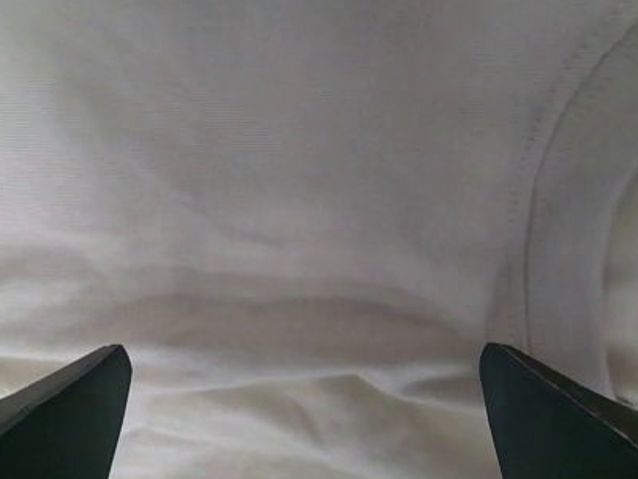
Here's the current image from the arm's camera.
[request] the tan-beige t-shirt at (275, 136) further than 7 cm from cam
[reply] Yes.
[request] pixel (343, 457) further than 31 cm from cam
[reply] No.
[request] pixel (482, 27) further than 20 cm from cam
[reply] No.
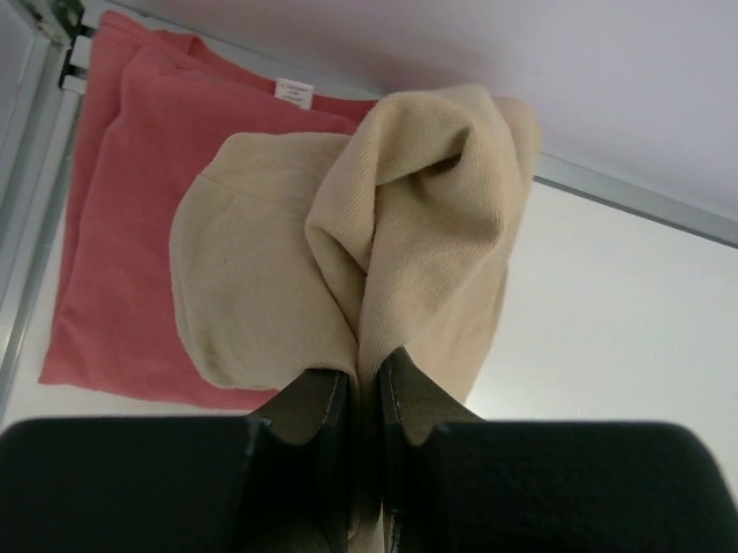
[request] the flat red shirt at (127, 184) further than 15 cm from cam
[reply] Yes.
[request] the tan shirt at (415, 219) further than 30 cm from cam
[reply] No.
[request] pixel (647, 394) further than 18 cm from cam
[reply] Yes.
